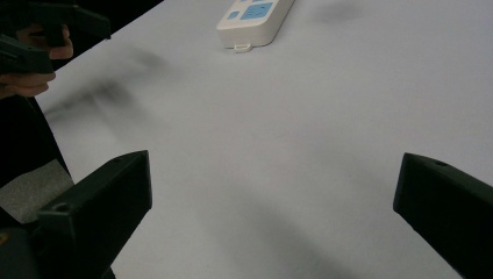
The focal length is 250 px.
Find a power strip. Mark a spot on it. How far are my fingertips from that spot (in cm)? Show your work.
Where the fingertips would meet: pixel (266, 154), depth: about 11.2 cm
Power strip: pixel (249, 26), depth: about 28.7 cm
Forward = object depth - fingertip depth = 28.7 - 11.2 = 17.5 cm
Right of the fingertips: about -0.5 cm
Down from the fingertips: about -13.5 cm
Total distance = sqrt(forward^2 + right^2 + down^2) = sqrt(17.5^2 + (-0.5)^2 + (-13.5)^2) = 22.1 cm
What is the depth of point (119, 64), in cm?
41.4
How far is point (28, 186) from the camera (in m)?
1.20
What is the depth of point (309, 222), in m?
0.16
